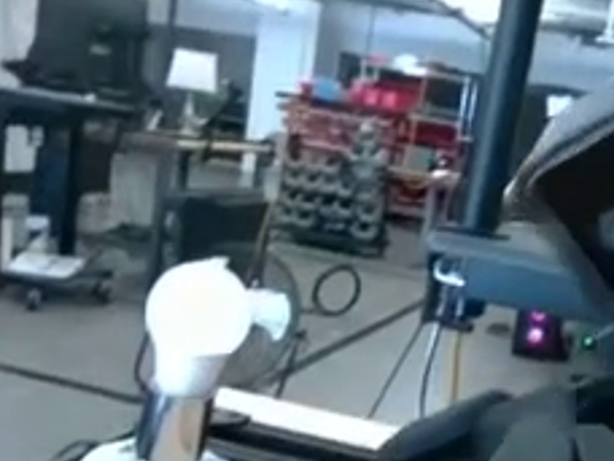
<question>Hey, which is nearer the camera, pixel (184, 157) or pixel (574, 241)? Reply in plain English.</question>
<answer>That would be pixel (574, 241).</answer>
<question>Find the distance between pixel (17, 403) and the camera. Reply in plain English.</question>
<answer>Looks like 10.0 feet.</answer>
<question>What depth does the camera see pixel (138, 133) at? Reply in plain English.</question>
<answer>Around 14.6 feet.</answer>
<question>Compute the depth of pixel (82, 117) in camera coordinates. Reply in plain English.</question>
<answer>Pixel (82, 117) sits about 14.2 feet away.</answer>
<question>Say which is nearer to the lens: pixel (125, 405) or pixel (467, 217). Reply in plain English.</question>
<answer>Pixel (467, 217) sits closer.</answer>
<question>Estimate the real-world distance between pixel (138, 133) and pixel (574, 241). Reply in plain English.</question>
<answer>My estimate is 14.3 feet.</answer>
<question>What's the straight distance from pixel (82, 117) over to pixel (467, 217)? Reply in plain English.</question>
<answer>Just about 11.8 feet.</answer>
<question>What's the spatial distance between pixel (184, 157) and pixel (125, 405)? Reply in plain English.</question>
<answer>I'd say 5.7 feet.</answer>
